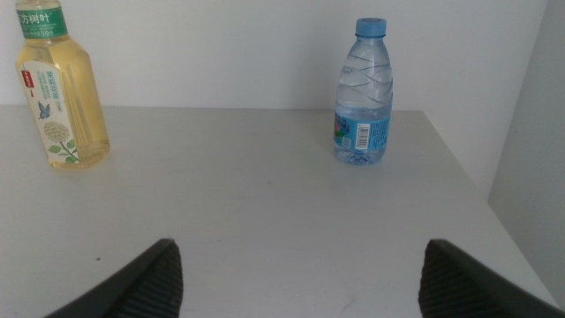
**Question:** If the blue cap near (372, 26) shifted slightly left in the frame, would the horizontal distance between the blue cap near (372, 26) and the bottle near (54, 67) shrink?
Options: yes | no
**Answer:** yes

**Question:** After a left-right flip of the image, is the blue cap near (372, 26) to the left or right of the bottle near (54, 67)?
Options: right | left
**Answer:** left

